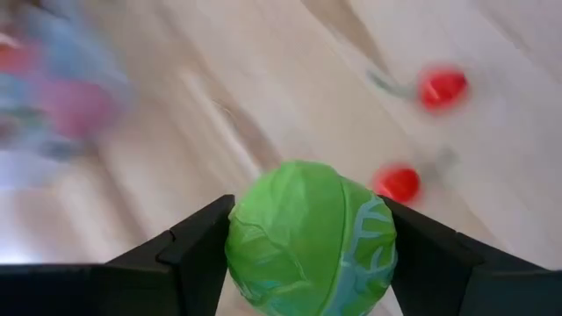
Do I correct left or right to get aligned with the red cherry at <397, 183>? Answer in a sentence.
The red cherry at <397, 183> is positioned to the gripper's right.

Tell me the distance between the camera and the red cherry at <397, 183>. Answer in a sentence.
The red cherry at <397, 183> has a depth from the camera of 15.5 centimetres.

